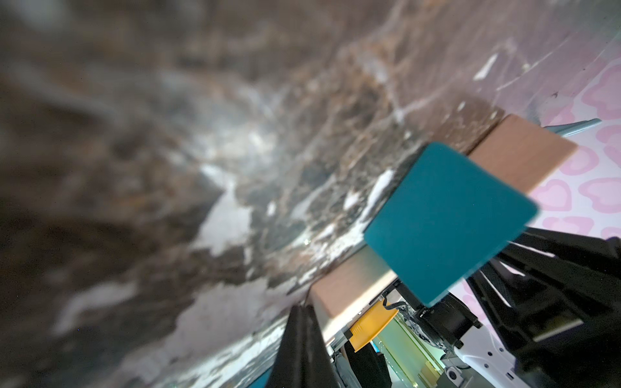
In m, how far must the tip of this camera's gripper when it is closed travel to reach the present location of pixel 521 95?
0.133

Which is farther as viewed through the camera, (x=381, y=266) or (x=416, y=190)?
(x=381, y=266)

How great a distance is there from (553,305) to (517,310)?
0.016 m

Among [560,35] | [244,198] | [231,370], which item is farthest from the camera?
[231,370]

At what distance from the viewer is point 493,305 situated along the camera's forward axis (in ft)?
0.495

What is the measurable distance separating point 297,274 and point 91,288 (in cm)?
5.1

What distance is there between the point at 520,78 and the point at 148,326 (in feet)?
0.414

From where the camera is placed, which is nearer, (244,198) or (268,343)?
(244,198)

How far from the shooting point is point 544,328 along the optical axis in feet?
0.389

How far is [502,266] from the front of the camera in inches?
5.84

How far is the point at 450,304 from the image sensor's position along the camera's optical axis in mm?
417

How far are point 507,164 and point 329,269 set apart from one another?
95 mm

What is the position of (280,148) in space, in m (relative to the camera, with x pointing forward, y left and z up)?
(0.029, 0.003, 0.006)

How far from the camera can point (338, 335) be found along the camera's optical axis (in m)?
0.628

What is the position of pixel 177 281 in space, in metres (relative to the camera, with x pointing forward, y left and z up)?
(0.034, 0.019, -0.013)

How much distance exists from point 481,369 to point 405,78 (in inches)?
19.47

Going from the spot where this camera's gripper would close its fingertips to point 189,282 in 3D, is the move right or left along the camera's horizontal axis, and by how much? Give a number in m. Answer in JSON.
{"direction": "left", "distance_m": 0.019}

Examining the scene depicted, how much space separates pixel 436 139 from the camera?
0.065 m

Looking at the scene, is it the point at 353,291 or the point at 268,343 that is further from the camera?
the point at 268,343

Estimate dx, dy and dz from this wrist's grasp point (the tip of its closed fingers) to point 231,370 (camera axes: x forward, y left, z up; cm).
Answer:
(0.3, 3.3, -2.5)

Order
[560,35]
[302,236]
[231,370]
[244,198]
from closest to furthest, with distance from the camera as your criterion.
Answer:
[244,198]
[302,236]
[560,35]
[231,370]

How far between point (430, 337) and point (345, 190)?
51.1 cm

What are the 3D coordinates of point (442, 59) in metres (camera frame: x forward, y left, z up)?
(0.038, -0.025, 0.022)

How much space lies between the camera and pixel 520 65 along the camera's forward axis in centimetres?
6.8

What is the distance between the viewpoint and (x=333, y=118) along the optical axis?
31mm

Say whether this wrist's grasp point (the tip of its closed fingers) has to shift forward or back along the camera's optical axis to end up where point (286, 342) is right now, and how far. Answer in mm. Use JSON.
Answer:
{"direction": "back", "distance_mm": 23}

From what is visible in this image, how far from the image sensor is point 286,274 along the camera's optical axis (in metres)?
0.062
